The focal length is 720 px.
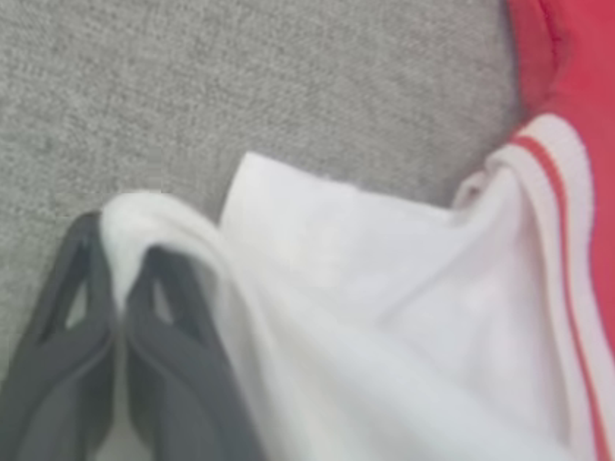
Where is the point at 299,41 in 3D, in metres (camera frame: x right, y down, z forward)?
(-0.002, -0.036, 0.138)

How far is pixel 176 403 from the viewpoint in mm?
73

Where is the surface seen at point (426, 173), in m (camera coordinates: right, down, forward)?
(0.021, -0.011, 0.140)

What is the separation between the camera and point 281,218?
0.119m

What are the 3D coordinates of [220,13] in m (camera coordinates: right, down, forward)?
(-0.016, -0.040, 0.131)

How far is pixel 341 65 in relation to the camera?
14.0cm

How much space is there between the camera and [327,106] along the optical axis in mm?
135

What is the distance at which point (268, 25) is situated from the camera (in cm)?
13.5

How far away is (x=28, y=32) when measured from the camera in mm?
111

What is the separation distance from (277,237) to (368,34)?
0.053 m

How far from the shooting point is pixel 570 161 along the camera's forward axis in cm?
15.0

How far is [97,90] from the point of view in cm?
11.3

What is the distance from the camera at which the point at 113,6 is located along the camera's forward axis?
0.120 meters

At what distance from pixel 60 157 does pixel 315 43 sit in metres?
0.057
